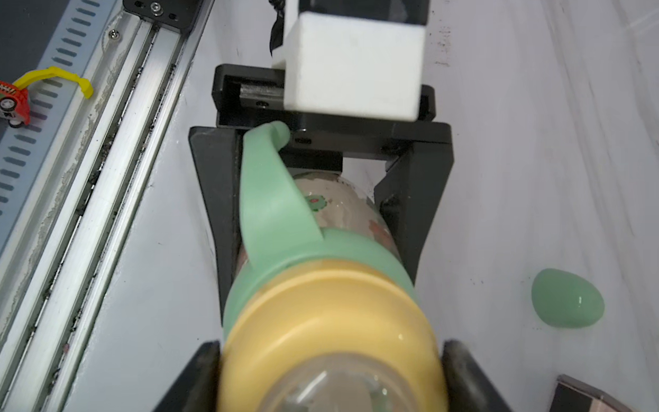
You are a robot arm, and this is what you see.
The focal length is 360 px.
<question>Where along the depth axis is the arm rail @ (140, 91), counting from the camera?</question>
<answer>The arm rail @ (140, 91) lies at roughly 35.1 centimetres from the camera.</answer>
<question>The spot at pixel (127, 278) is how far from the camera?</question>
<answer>The distance from the camera to the spot at pixel (127, 278) is 33.2 centimetres.</answer>
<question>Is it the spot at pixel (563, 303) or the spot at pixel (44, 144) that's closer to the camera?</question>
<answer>Depth-wise, of the spot at pixel (563, 303) and the spot at pixel (44, 144), the nearer is the spot at pixel (44, 144).</answer>
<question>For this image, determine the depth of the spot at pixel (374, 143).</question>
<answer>From where the picture was taken, the spot at pixel (374, 143) is about 15.6 centimetres away.</answer>
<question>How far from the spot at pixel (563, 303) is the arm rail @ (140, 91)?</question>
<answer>distance from the arm rail @ (140, 91) to the spot at pixel (563, 303) is roughly 49.0 centimetres</answer>
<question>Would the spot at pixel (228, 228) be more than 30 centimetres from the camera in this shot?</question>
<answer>No</answer>
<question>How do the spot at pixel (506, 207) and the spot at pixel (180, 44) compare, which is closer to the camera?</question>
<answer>Between the spot at pixel (506, 207) and the spot at pixel (180, 44), the one that comes first in depth is the spot at pixel (180, 44).</answer>
